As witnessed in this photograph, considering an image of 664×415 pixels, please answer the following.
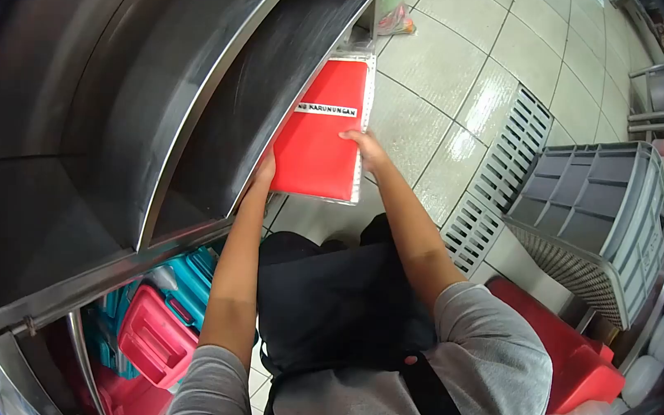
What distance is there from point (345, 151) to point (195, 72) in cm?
36.9

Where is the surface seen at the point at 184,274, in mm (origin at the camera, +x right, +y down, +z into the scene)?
(-258, 117, 377)

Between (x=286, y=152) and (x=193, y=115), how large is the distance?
1.129 feet

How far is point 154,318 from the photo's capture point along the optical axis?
338 mm

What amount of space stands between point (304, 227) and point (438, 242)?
0.467 meters

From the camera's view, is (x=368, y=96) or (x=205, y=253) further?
(x=368, y=96)

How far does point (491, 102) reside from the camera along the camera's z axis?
65.0 cm

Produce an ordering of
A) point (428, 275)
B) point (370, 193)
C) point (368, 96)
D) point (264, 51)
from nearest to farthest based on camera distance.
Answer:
point (428, 275), point (264, 51), point (368, 96), point (370, 193)

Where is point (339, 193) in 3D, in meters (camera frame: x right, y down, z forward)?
(0.015, -0.029, 0.526)

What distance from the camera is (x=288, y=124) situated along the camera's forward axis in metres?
0.525

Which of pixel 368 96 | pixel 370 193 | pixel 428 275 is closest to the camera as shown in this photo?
pixel 428 275

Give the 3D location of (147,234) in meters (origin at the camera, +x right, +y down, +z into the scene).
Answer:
(-0.199, 0.029, 0.219)

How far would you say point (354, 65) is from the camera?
0.496 metres

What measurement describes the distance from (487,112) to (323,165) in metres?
0.578

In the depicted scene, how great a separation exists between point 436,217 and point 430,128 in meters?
0.270

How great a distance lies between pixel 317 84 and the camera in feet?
1.679

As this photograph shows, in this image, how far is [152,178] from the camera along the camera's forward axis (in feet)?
0.637

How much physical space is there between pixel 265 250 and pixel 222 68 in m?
0.291

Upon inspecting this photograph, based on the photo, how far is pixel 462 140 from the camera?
682mm

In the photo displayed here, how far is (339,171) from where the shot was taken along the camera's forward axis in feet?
1.709

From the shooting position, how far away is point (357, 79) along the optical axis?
1.630ft

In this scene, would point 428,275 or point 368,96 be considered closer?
point 428,275
